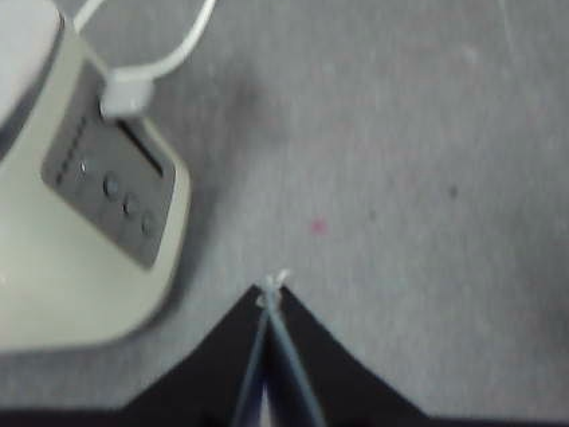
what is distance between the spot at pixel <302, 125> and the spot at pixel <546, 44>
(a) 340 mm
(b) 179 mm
(b) 179 mm
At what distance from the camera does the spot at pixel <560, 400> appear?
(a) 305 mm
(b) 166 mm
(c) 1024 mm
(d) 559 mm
(a) 305 mm
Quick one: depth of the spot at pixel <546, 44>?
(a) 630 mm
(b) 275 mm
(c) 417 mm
(c) 417 mm
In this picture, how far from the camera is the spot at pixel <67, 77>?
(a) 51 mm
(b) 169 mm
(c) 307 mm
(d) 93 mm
(c) 307 mm
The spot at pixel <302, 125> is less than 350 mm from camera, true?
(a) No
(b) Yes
(a) No
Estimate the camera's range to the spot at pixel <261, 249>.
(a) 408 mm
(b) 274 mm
(a) 408 mm
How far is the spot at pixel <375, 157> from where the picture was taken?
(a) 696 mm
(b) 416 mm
(b) 416 mm
